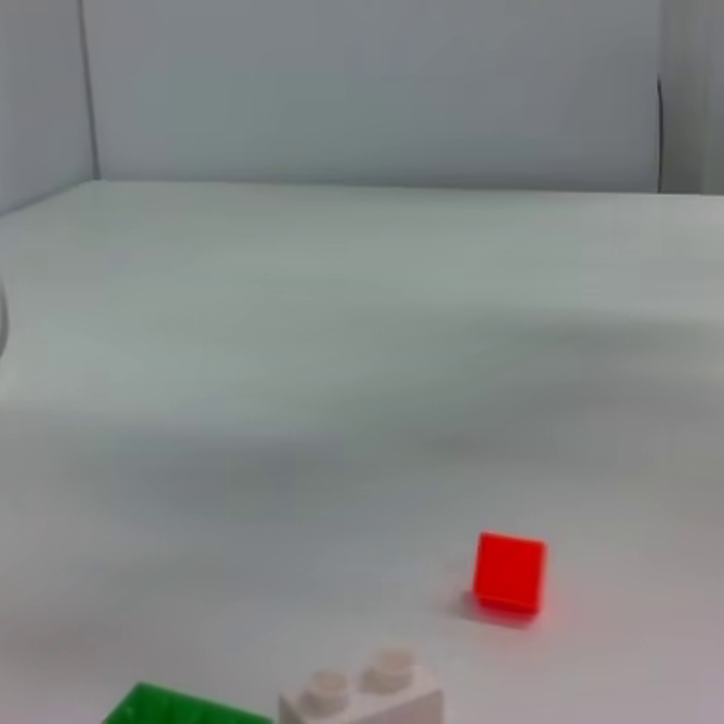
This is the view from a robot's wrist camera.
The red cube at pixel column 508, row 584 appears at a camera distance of 28 centimeters.
